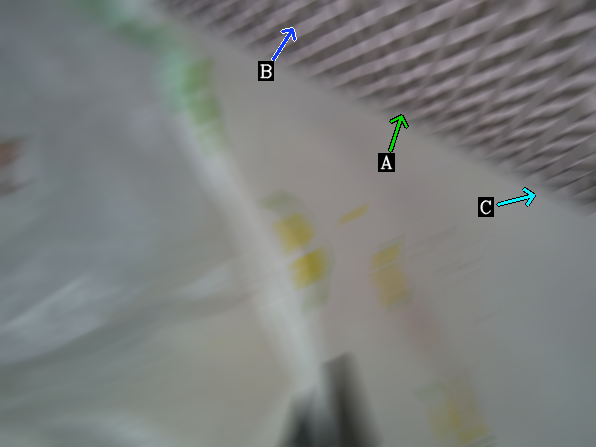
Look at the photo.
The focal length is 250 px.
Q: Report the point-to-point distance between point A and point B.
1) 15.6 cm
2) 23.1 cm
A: 2) 23.1 cm
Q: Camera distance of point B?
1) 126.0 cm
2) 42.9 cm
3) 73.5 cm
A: 2) 42.9 cm
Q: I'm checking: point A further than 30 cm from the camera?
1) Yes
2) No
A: 1) Yes
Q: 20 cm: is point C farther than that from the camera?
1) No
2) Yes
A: 2) Yes
